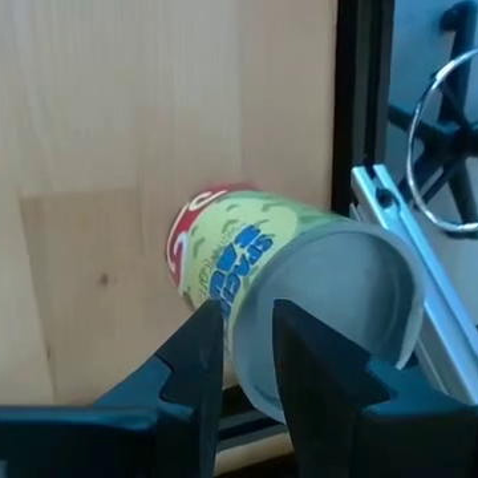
Relative to the gripper, how far over to the left or right is the can? I need it in millimeters.

6 right

How far away from the viewer does the can sit? I need it in millimeters. Just the number.

118

